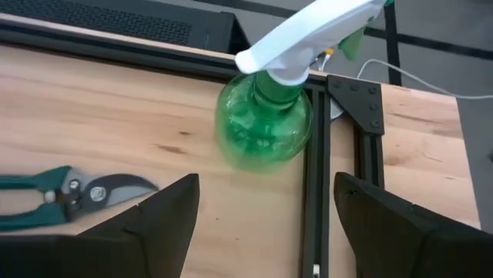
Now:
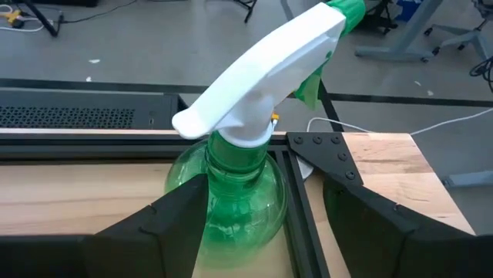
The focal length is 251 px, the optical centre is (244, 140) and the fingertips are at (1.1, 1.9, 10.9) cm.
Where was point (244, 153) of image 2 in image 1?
[282, 89]
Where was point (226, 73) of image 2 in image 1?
[280, 27]
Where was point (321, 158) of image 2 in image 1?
[353, 104]
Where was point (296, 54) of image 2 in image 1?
[341, 17]
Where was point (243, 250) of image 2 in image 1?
[268, 162]
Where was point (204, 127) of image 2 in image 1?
[256, 67]
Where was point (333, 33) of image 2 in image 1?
[378, 2]
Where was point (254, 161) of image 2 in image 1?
[289, 96]
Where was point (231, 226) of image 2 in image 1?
[262, 141]
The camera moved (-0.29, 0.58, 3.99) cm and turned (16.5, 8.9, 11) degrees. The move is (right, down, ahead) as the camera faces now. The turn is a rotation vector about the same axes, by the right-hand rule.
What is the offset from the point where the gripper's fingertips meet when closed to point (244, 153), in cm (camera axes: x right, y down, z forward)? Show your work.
Match in image 1: (282, 89)
Lens distortion: small
Corrected for the turn = (282, 89) rotated by (-16.5, -8.9, -11) degrees = (239, 159)
Parallax in y = 159 − 153 = 6 px, too small to triangulate
Estimated depth ≈ 11.7 cm
Right of the camera = (x − centre x) × depth / focal length = (244 − 244) × 11.7 / 251 = 0.0 cm
Down from the camera = (y − centre y) × depth / focal length = (153 − 140) × 11.7 / 251 = 0.6 cm
Offset = (right, down, depth) − fingertips = (0.0, 0.6, 11.7) − (1.1, 1.9, 10.9) = (-1.1, -1.3, 0.8) cm
Between the fingers? maybe
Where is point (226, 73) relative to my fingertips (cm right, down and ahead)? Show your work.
Match in image 1: (280, 27)
Lens distortion: small
Corrected for the turn = (280, 27) rotated by (-16.5, -8.9, -11) degrees = (226, 105)
Parallax in y = 105 − 73 = 32 px
Pixels from centre = 105 − 140 = -35 px
Depth = (focal length × move down − pixels from centre × move ahead) / parallax = (251 × 0.58 − (-35) × 3.99) / 32 = (145.58 − (-139.65)) / 32 = 285.23 / 32 = 8.9 cm
Right of the camera = (x − centre x) × depth / focal length = (226 − 244) × 8.9 / 251 = -0.6 cm
Down from the camera = (y − centre y) × depth / focal length = (73 − 140) × 8.9 / 251 = -2.4 cm
Offset = (right, down, depth) − fingertips = (-0.6, -2.4, 8.9) − (1.1, 1.9, 10.9) = (-1.7, -4.3, -2.0) cm
Between the fingers? no
